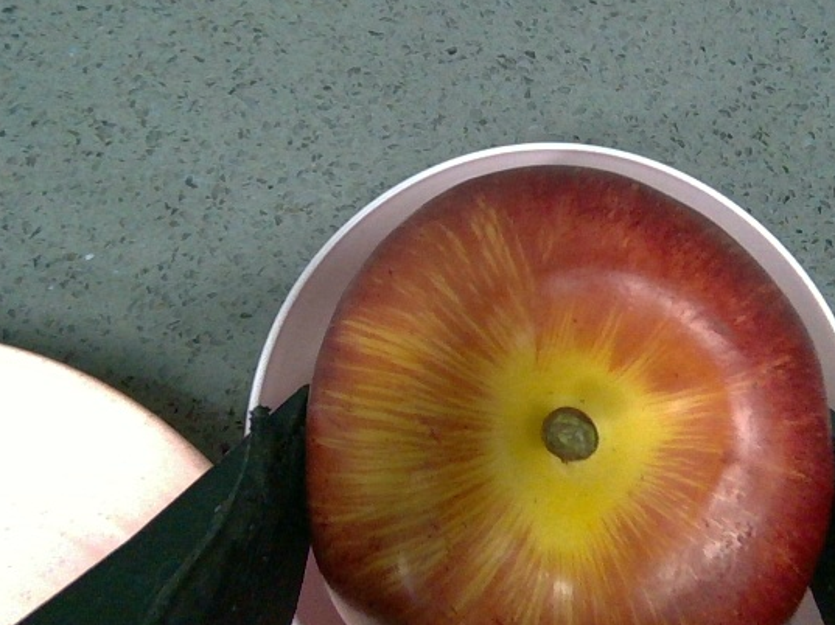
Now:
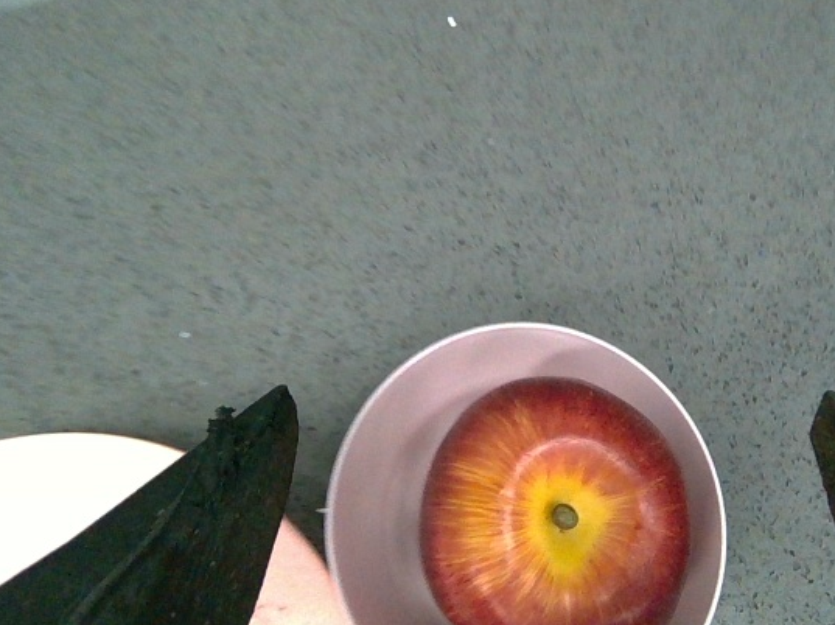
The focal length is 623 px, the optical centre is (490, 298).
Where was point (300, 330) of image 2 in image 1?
[226, 179]
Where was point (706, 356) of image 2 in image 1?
[800, 205]
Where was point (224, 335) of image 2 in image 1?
[118, 188]
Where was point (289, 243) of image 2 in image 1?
[207, 57]
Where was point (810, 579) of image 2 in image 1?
out of view
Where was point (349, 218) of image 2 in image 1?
[290, 21]
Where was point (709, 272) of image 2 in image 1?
[804, 89]
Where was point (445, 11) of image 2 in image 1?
out of view
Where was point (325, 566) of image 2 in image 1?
hidden
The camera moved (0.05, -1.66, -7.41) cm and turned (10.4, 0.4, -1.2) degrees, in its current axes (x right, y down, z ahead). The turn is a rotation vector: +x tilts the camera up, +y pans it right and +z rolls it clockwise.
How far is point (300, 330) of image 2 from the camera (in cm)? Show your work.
In image 1: (226, 179)
Lens distortion: small
With the camera's turn undone = (226, 179) rotated by (-10.4, -0.4, 1.2) degrees = (227, 288)
Shift in x = 227 - 300 = -73 px
Pixels from centre = 227 - 490 = -263 px
Depth = (focal length * move right - pixels from centre * move ahead) / shift = (623 * 0.05 - (-263) * (-7.41)) / (-73) = (31.15 - 1948.83) / (-73) = -1917.68 / (-73) = 26.3 cm
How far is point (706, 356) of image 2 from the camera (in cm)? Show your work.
In image 1: (800, 205)
Lens distortion: small
With the camera's turn undone = (800, 205) rotated by (-10.4, -0.4, 1.2) degrees = (792, 325)
Shift in x = 792 - 706 = 86 px
Pixels from centre = 792 - 490 = 302 px
Depth = (focal length * move right - pixels from centre * move ahead) / shift = (623 * 0.05 - 302 * (-7.41)) / 86 = (31.15 - (-2237.82)) / 86 = 2268.97 / 86 = 26.4 cm
